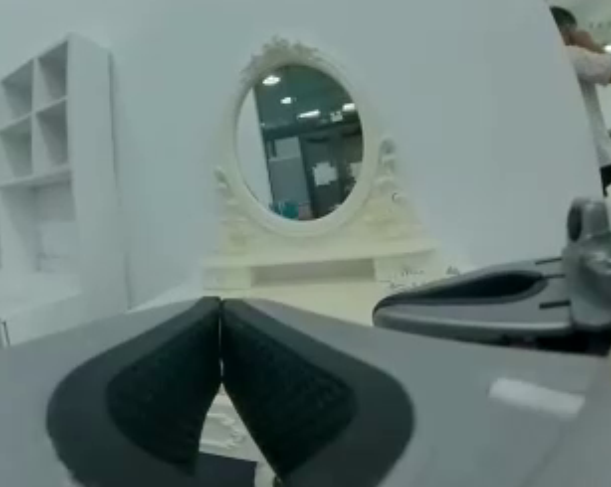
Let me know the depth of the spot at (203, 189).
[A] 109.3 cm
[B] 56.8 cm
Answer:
[A]
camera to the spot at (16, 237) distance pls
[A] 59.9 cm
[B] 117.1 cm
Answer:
[B]
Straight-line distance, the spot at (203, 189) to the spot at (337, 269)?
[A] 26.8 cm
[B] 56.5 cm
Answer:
[B]
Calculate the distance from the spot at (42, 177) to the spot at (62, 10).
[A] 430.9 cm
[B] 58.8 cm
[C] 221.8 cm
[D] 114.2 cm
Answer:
[D]
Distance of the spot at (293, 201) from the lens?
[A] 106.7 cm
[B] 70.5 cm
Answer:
[A]
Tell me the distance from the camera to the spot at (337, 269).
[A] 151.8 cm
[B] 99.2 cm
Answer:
[B]
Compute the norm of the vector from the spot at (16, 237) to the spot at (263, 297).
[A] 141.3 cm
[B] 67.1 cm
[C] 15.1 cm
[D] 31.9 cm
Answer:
[A]
